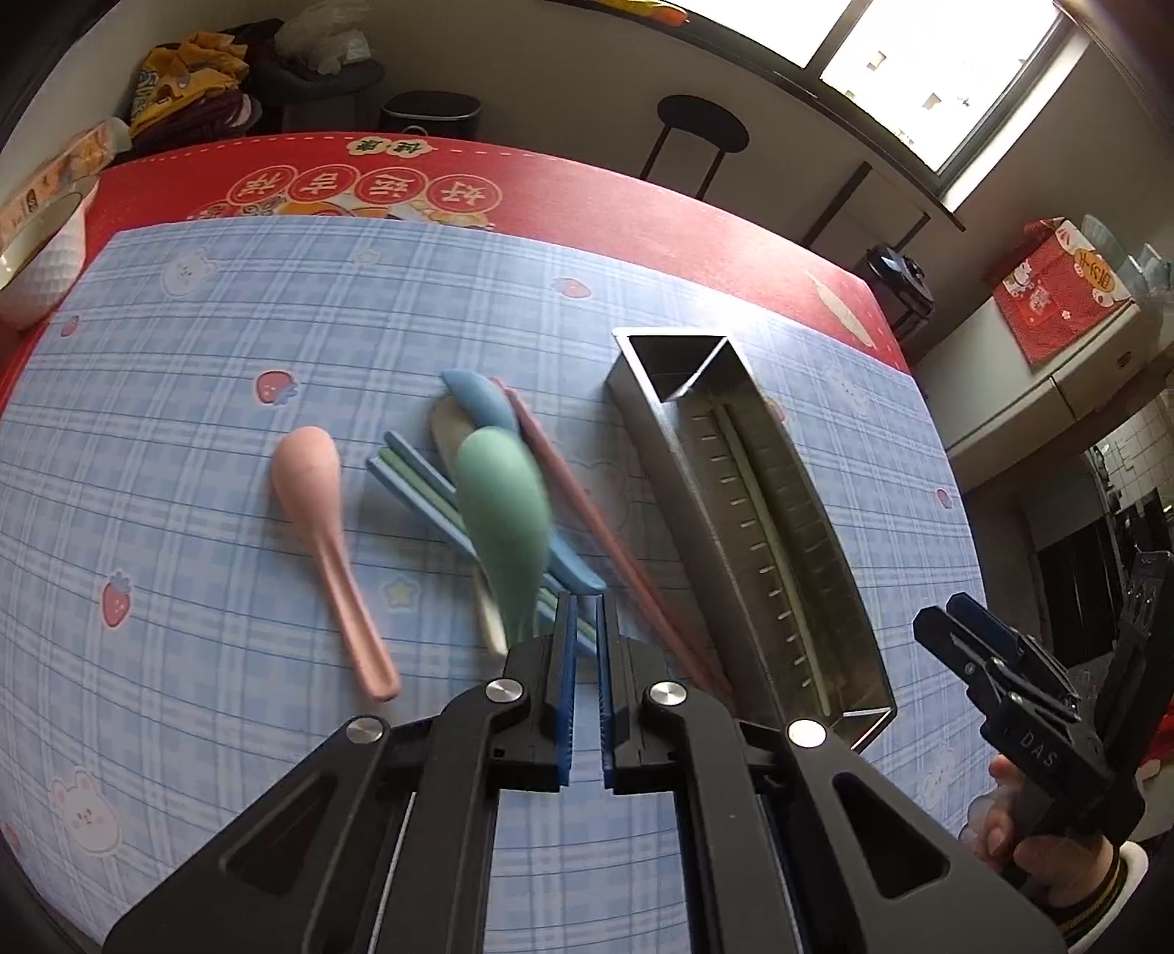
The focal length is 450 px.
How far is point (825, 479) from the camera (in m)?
0.323
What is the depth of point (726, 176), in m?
1.036
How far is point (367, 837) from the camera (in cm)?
4.8
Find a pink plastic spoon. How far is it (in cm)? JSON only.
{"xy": [303, 475], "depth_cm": 18.5}
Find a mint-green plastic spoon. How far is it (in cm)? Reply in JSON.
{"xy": [503, 501], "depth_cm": 13.5}
